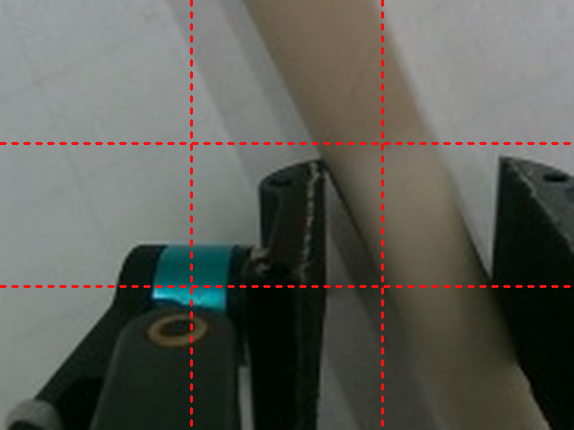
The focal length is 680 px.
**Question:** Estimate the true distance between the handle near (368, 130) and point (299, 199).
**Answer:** 2.1 cm

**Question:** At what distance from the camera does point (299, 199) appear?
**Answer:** 8.2 cm

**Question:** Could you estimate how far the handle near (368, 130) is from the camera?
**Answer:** 9.7 cm

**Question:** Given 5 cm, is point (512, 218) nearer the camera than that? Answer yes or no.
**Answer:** no

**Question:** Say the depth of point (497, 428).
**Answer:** 8.7 cm

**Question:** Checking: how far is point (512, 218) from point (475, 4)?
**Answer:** 4.6 cm

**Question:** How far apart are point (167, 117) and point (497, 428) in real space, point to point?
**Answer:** 7.0 cm

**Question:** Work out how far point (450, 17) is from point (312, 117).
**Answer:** 3.3 cm

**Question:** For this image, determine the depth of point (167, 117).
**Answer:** 11.4 cm

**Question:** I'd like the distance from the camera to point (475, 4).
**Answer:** 11.3 cm

